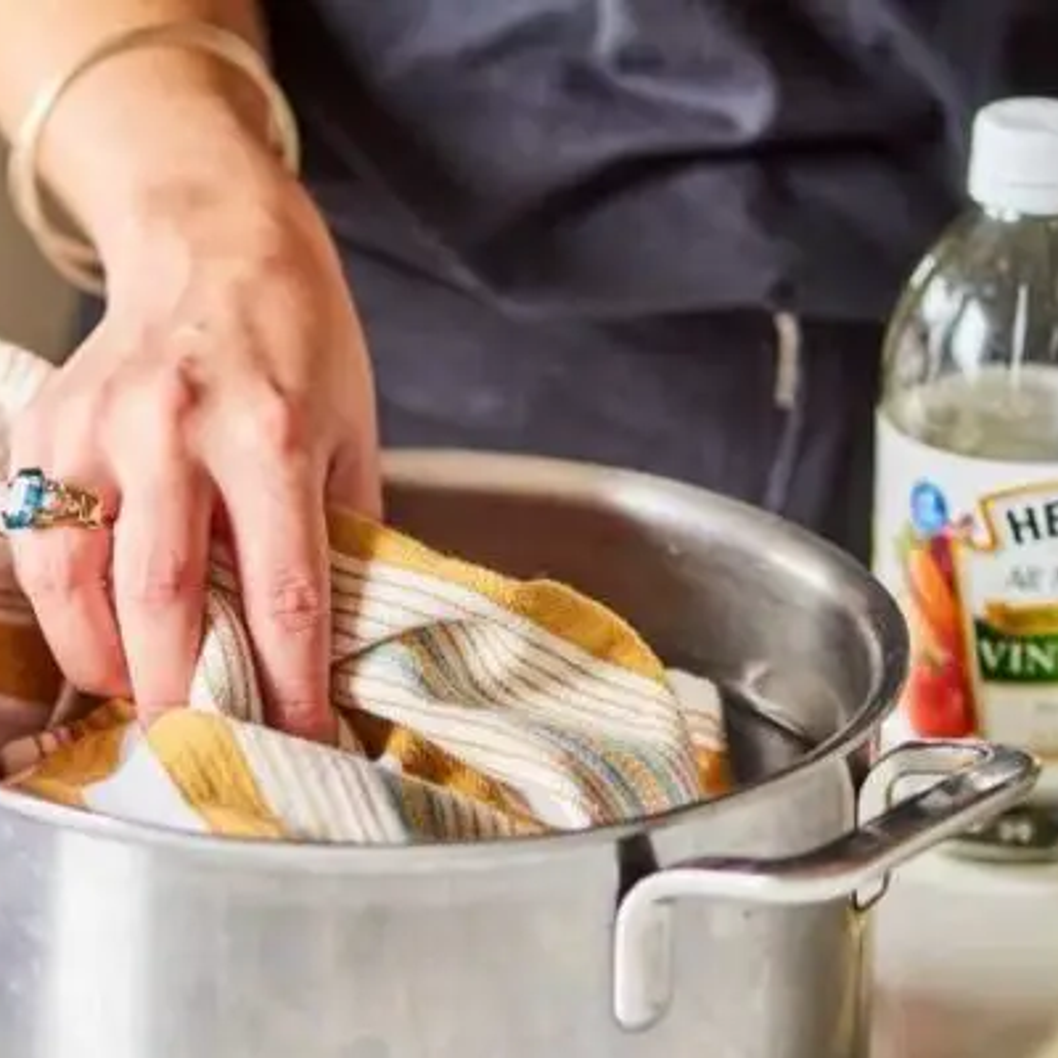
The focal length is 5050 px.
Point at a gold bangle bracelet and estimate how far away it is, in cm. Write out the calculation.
Pixel: (54, 93)
Endpoints: (19, 212), (252, 46)
Apparent span = sqrt((252 - 19)^2 + (212 - 46)^2) = 286 px
Real span ≈ 7.1 cm
Depth = focal length * real span / apparent span = 5050 * 7.1 / 286 = 125.4 cm
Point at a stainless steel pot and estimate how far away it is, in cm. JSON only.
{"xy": [384, 966], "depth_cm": 99.9}
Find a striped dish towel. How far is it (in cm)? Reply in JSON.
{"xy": [9, 712], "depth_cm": 112.6}
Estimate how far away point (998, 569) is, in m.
1.186
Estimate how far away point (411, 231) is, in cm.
135.4
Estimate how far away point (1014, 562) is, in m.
1.183
